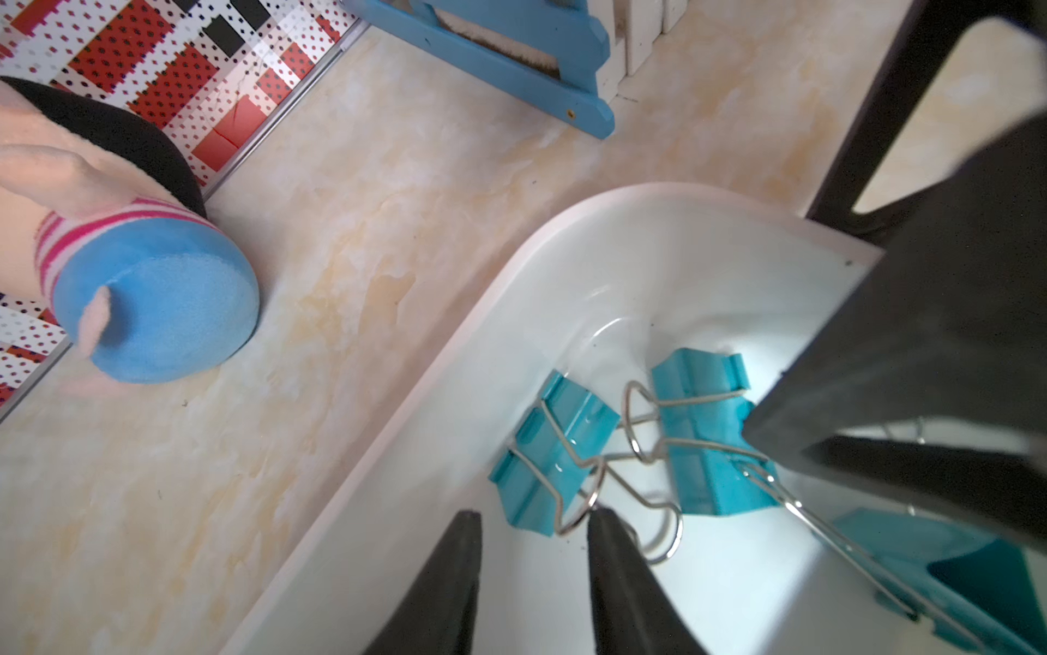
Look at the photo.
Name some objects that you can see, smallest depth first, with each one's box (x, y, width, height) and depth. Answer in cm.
- teal binder clip: [652, 349, 126, 167]; 13.2 cm
- teal binder clip: [489, 372, 130, 164]; 14.1 cm
- blue wooden frame: [342, 0, 273, 139]; 16.0 cm

